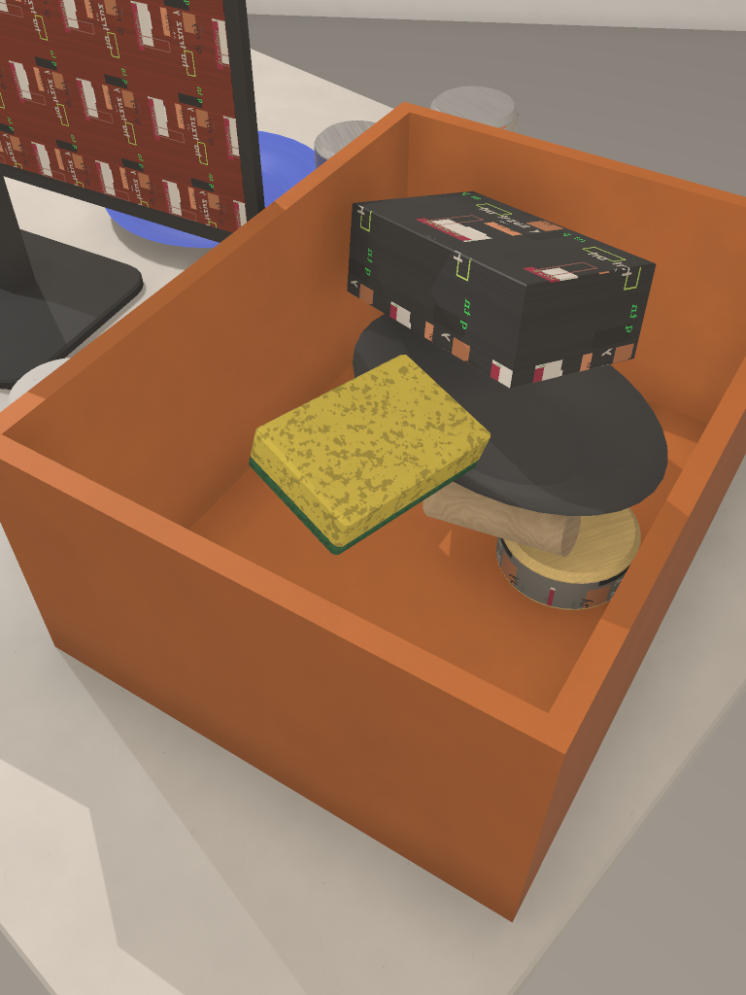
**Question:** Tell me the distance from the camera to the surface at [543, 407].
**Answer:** Approximately 62.8 cm

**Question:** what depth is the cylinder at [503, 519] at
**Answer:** Approximately 55.2 cm

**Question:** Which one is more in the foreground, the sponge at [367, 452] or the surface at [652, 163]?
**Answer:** The sponge at [367, 452]

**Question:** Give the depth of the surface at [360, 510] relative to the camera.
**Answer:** Approximately 45.3 cm

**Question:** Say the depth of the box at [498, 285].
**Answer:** Approximately 52.1 cm

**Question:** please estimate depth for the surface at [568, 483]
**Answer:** Approximately 57.3 cm

